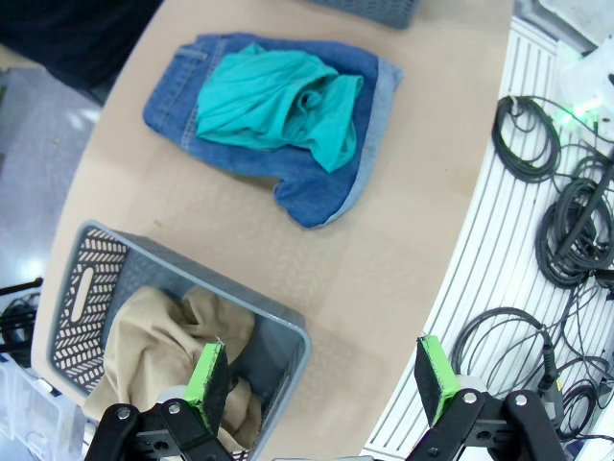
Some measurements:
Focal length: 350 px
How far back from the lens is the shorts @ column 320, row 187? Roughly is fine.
Somewhere near 42cm.
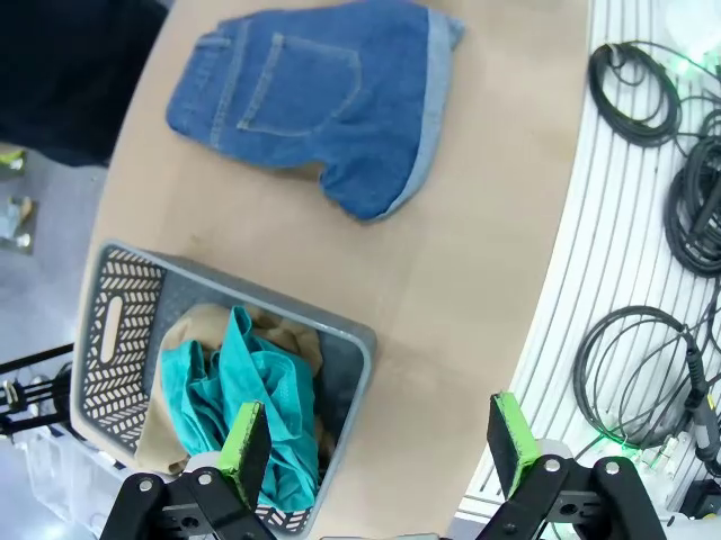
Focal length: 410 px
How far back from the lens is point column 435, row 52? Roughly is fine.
Somewhere near 39cm.
